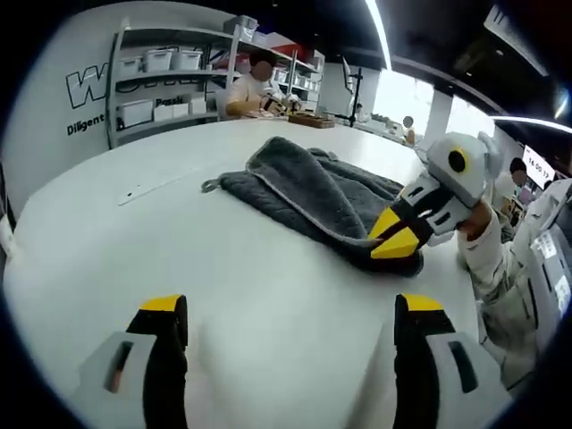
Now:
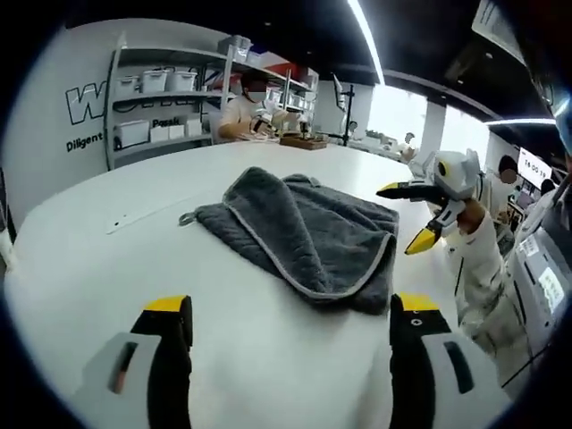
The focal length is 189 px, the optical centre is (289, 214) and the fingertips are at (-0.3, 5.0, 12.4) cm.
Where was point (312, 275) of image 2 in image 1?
[358, 233]
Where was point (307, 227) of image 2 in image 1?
[342, 192]
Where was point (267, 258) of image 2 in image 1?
[305, 220]
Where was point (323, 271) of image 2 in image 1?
[365, 231]
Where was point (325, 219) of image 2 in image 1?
[351, 188]
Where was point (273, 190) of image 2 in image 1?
[299, 159]
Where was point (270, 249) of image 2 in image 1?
[307, 212]
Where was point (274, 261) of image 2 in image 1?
[315, 222]
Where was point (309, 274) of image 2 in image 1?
[355, 232]
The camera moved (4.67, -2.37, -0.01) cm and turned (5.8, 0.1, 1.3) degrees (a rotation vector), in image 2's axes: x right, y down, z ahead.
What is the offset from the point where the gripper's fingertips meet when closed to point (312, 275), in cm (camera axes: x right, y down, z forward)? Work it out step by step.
Match in image 1: (358, 233)
Lens distortion: small
With the camera's turn undone = (358, 233) rotated by (-5.8, -0.1, -1.3) degrees = (359, 251)
Parallax in x = 359 - 312 = 47 px
Pixels from centre = 359 - 289 = 70 px
Depth = (focal length × move right - pixels from centre × move ahead) / parallax = (189 × 4.67 - 70 × (-0.01)) / 47 = (882.63 - (-0.7)) / 47 = 883.33 / 47 = 18.8 cm
Right of the camera ≈ 2.3 cm
Down from the camera ≈ 6.4 cm
Offset = (right, down, depth) - fingertips = (2.3, 6.4, 18.8) - (-0.3, 5.0, 12.4) = (2.6, 1.4, 6.4) cm
Between the fingers? no
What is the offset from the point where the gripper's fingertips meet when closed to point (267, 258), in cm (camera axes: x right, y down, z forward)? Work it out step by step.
Match in image 1: (305, 220)
Lens distortion: small
With the camera's turn undone = (305, 220) rotated by (-5.8, -0.1, -1.3) degrees = (305, 239)
Parallax in x = 305 - 267 = 38 px
Pixels from centre = 305 - 289 = 16 px
Depth = (focal length × move right - pixels from centre × move ahead) / parallax = (189 × 4.67 - 16 × (-0.01)) / 38 = (882.63 - (-0.16)) / 38 = 882.79 / 38 = 23.2 cm
Right of the camera ≈ -2.8 cm
Down from the camera ≈ 5.6 cm
Offset = (right, down, depth) - fingertips = (-2.8, 5.6, 23.2) - (-0.3, 5.0, 12.4) = (-2.5, 0.6, 10.8) cm
Between the fingers? no
